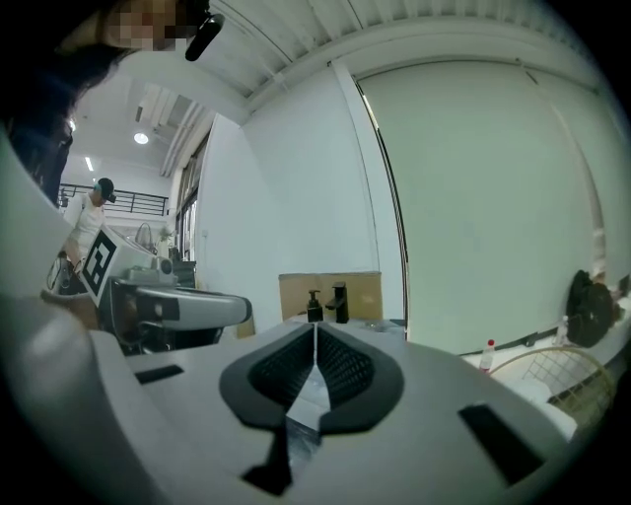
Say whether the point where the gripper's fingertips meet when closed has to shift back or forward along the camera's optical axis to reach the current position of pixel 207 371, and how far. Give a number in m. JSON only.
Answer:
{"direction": "back", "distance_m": 0.067}

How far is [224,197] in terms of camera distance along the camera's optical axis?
1359mm

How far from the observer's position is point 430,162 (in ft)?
2.00

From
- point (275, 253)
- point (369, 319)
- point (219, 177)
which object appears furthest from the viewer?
point (219, 177)

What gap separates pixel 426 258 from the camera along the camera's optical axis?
0.62 meters

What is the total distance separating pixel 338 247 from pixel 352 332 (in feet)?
2.12

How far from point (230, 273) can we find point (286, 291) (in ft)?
2.36

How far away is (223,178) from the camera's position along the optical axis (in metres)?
1.41

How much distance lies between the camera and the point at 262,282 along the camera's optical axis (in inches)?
39.65

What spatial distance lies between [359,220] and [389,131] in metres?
0.63

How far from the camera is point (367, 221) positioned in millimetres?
657

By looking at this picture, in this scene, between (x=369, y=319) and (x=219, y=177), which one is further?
(x=219, y=177)

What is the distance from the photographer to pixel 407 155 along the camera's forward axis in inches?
26.24

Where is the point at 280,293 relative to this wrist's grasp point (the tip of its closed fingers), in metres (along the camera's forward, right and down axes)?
(0.785, -0.211, 0.225)

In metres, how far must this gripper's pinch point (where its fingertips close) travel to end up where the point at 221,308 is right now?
0.07

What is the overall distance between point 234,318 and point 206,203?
213.6 centimetres

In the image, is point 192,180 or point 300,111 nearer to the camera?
point 300,111

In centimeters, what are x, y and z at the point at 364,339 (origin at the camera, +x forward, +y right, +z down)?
(7.8, 2.9, 5.4)

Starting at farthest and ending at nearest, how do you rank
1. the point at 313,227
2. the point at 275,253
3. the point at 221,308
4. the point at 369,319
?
the point at 275,253 > the point at 313,227 > the point at 369,319 > the point at 221,308

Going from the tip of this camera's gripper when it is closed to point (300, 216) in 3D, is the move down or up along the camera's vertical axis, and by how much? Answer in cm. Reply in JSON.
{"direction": "up", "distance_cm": 24.4}

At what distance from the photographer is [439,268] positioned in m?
0.59

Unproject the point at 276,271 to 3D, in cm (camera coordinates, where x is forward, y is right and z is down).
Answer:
(93.7, -25.2, 14.7)

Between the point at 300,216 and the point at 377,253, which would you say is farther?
the point at 300,216

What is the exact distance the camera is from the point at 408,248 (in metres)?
0.66

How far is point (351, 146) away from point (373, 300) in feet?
2.57

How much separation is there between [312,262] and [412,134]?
96.3cm

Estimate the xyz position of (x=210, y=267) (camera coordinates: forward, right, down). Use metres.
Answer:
(1.501, -1.215, 0.217)
